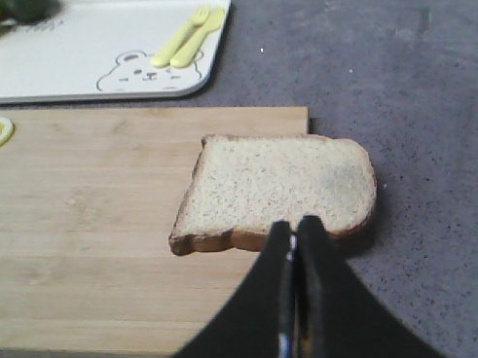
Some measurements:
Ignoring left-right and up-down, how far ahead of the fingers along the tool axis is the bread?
21.0 cm.

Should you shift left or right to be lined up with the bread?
Left.

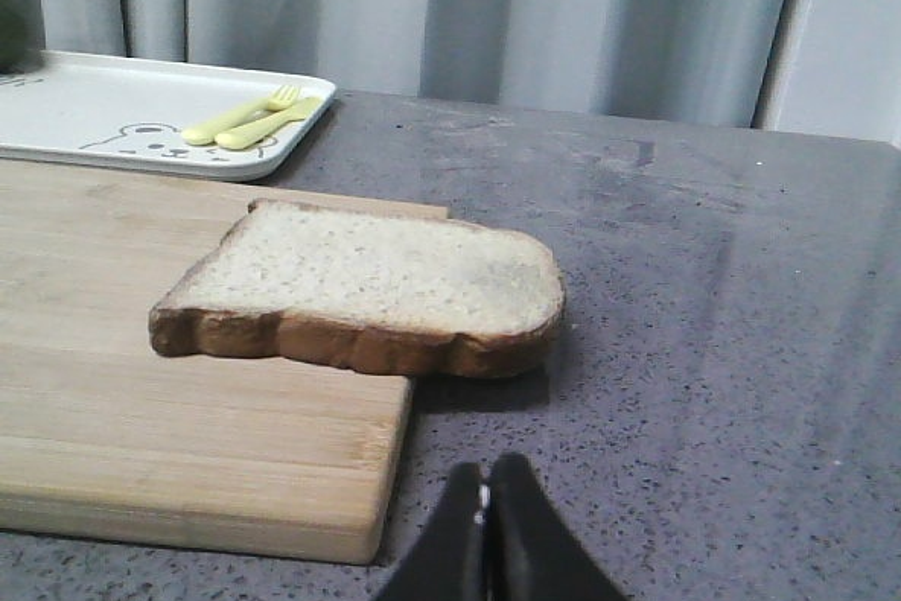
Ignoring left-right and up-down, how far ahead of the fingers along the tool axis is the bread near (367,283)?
16.8 cm.

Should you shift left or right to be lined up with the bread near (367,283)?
Left.

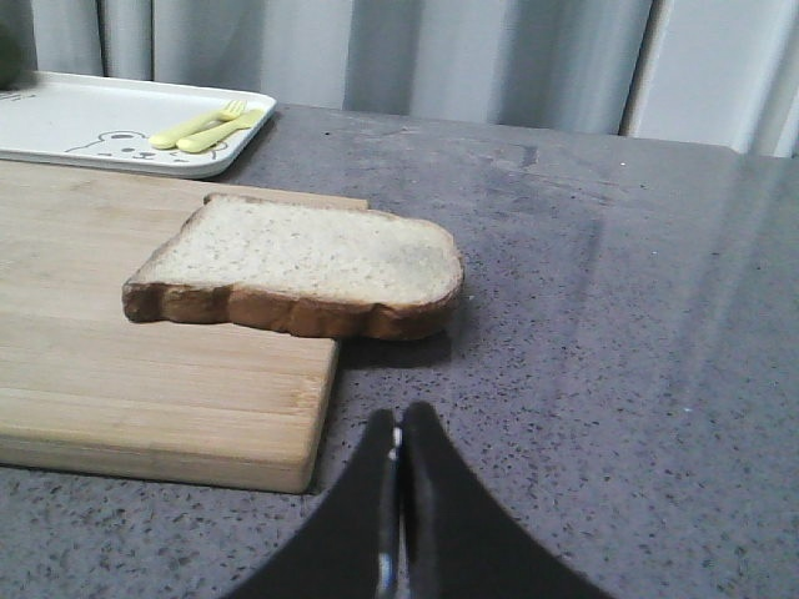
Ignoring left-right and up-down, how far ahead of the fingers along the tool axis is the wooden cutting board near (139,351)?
11.4 cm.

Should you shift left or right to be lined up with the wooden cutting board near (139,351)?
Left.

